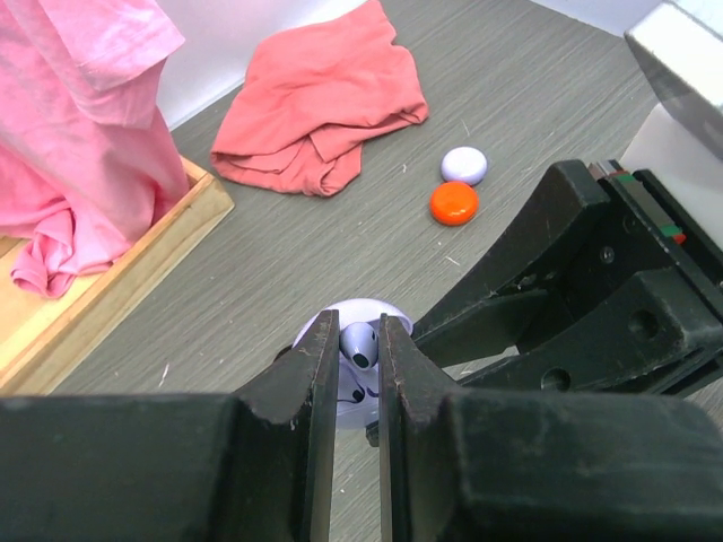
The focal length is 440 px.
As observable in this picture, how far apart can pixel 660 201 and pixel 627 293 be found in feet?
0.117

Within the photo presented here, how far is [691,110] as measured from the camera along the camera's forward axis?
0.106m

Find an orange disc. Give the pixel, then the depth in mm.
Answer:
[452,203], 453 mm

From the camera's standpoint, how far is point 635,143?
142 mm

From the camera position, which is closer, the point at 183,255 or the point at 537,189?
the point at 537,189

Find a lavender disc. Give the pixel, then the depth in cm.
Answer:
(465, 166), 47.2 cm

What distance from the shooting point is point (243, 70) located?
26.07 inches

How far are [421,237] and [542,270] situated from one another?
309 millimetres

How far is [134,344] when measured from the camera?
46.5 centimetres

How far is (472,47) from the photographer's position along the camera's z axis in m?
0.596

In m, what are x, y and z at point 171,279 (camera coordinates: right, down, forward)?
(-0.215, 0.007, 0.498)

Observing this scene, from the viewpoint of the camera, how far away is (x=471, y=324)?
17.2 cm

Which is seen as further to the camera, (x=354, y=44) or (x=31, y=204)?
(x=354, y=44)

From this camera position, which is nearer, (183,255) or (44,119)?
(44,119)

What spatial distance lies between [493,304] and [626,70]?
1.698 ft

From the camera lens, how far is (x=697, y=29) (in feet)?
0.307

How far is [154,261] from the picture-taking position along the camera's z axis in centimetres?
47.8

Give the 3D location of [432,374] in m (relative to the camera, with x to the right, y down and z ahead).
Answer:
(0.015, 0.021, 0.093)

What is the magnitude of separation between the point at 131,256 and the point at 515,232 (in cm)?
41.9

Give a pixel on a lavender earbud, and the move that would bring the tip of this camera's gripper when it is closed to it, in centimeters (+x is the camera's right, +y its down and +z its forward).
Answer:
(359,344), offset (0.2, 0.7, 0.0)
